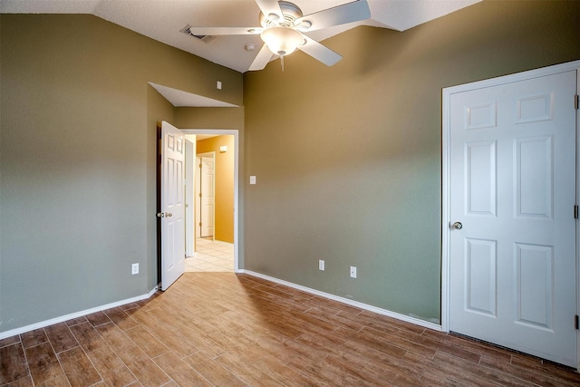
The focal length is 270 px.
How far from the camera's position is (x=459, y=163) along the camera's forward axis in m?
2.33

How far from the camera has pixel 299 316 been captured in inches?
106

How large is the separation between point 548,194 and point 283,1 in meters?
2.31

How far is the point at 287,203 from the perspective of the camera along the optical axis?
11.8ft

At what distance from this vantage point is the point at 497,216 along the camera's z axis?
2.19 metres

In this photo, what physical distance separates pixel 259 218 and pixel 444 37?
2.92 metres

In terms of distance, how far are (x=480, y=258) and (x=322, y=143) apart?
1.90 m

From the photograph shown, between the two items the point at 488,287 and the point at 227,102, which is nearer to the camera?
the point at 488,287

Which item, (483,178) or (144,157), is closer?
(483,178)

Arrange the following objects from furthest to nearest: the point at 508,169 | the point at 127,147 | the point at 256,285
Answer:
the point at 256,285 → the point at 127,147 → the point at 508,169

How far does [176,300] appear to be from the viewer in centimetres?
306

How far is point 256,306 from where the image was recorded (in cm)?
292

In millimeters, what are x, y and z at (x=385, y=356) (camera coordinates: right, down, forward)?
(716, 1221, 2047)

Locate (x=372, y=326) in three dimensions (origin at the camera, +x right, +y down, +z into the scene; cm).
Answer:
(75, 122, 250)

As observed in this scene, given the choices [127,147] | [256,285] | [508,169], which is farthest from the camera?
[256,285]

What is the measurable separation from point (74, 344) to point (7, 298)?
0.73m

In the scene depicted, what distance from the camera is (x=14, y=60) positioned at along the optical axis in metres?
2.29

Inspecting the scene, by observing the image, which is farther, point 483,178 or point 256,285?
point 256,285

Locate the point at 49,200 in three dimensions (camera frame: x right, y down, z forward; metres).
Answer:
(-2.17, 0.07, 2.47)

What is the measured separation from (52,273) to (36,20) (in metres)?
2.24

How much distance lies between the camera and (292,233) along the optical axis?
3.55m

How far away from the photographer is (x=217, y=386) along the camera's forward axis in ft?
5.66

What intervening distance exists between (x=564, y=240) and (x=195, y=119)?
4.13 metres
